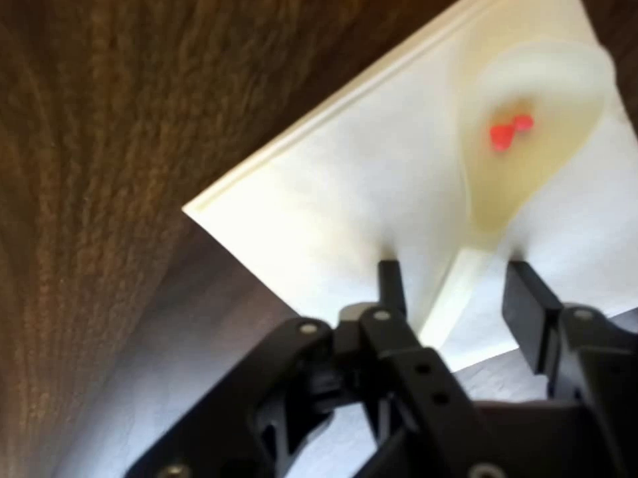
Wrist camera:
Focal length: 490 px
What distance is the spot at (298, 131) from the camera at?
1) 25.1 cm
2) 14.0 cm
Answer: 2
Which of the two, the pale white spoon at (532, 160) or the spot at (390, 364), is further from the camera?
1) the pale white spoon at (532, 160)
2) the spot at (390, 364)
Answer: 1
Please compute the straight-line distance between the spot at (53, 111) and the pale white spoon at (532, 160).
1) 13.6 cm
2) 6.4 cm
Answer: 1
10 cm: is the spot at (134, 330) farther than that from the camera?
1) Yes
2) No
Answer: 1
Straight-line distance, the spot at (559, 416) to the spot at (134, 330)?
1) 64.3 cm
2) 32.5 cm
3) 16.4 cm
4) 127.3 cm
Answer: 3
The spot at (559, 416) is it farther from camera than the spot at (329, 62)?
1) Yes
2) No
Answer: 2
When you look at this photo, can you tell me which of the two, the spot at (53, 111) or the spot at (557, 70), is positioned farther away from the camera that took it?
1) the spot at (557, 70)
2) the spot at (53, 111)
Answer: 2
